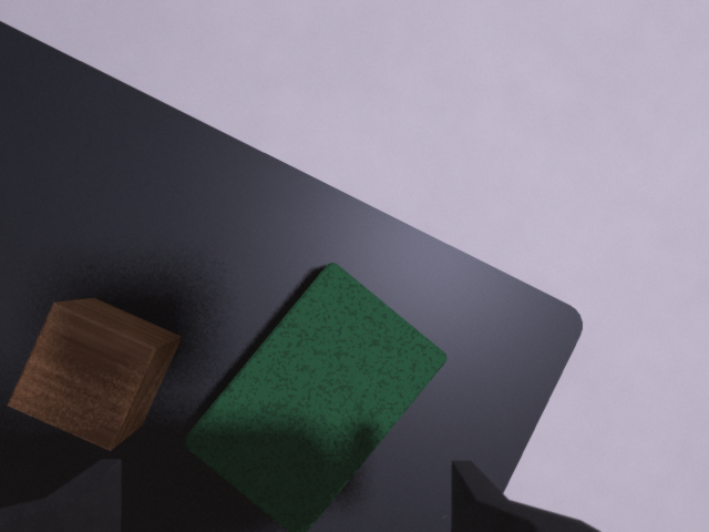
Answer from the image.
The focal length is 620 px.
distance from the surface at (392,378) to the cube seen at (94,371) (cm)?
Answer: It's about 10.9 cm.
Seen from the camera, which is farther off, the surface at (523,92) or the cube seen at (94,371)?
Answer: That would be the surface at (523,92).
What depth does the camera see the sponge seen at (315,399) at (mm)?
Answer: The depth is 233 mm.
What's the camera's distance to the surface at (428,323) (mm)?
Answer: Estimated at 268 mm.
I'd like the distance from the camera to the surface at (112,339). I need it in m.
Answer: Maybe 0.223 m.
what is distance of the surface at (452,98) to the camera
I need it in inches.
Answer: Close to 10.7 in.
